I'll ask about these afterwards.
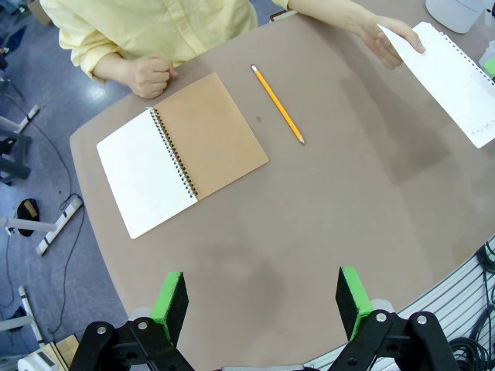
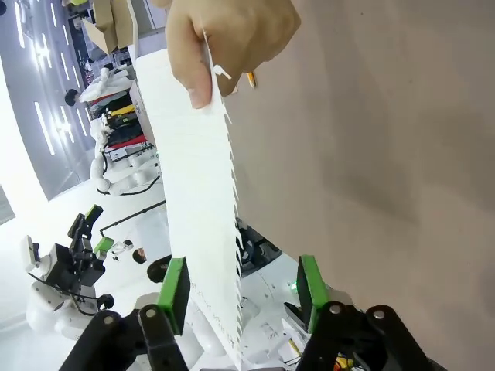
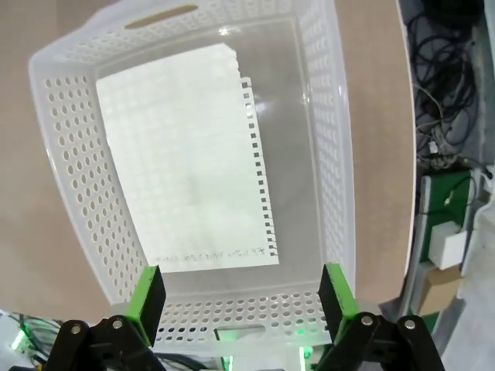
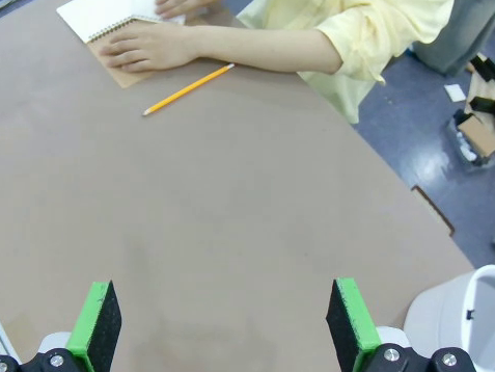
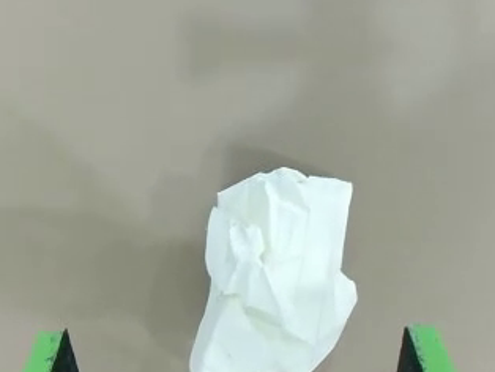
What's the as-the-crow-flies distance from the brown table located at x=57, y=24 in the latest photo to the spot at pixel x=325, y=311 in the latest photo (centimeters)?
I'd say 11.5 cm.
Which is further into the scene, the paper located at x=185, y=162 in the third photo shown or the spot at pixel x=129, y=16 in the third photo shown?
My answer is the paper located at x=185, y=162 in the third photo shown.
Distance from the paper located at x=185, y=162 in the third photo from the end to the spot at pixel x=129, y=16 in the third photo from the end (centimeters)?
It comes to 13.5 cm.
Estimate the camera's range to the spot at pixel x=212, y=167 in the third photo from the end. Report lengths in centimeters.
Depth: 24.6 cm.
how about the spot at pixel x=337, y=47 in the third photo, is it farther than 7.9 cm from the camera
yes
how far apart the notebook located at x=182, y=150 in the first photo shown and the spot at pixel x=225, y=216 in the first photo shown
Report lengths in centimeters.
Roughly 14.0 cm.
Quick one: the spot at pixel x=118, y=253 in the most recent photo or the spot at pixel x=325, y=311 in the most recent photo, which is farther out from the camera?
the spot at pixel x=118, y=253 in the most recent photo
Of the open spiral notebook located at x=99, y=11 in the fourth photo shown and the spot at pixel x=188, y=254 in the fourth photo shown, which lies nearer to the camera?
The nearer one is the spot at pixel x=188, y=254 in the fourth photo shown.
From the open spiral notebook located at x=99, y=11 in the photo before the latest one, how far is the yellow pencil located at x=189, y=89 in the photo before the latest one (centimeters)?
It comes to 27.2 cm.
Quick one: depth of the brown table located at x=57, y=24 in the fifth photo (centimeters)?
Around 16.3 cm.
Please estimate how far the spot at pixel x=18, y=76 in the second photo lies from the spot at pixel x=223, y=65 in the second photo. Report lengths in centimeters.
Straight line: 427.6 cm.
